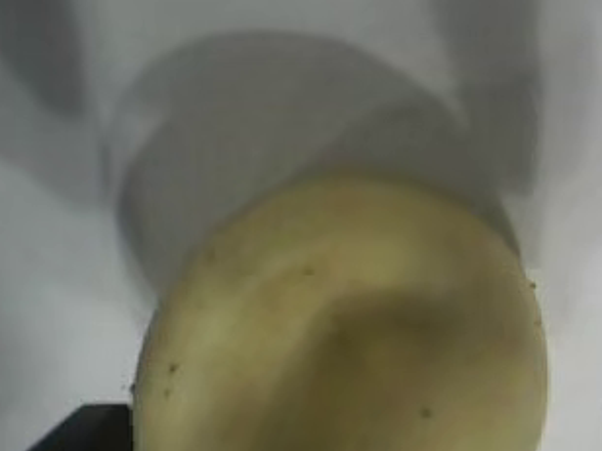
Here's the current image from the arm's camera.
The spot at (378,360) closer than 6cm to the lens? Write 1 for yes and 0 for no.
0

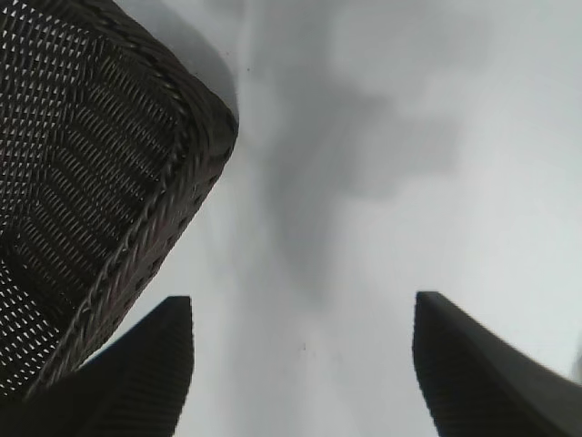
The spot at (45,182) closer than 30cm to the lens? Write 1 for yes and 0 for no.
0

